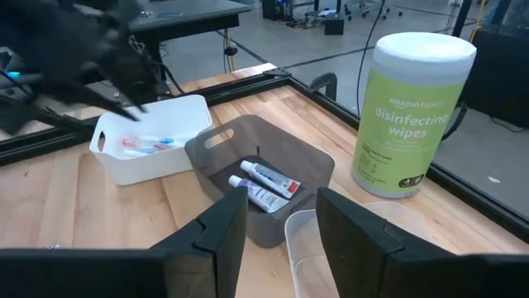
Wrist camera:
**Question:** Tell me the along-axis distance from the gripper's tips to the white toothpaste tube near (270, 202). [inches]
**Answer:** About 9.7 inches

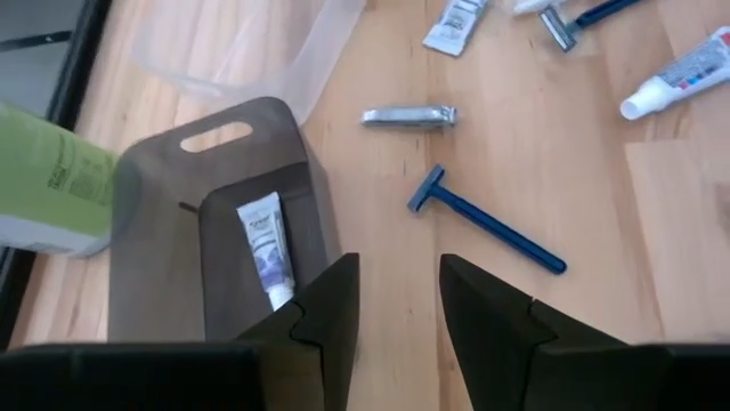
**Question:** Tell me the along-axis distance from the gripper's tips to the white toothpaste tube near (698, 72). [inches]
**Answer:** About 7.0 inches

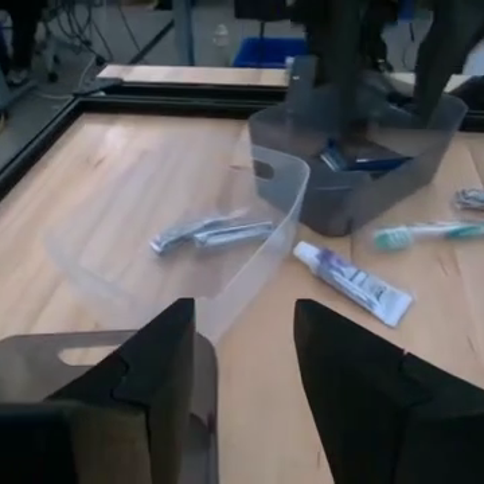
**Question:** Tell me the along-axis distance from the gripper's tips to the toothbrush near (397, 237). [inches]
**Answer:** About 11.2 inches

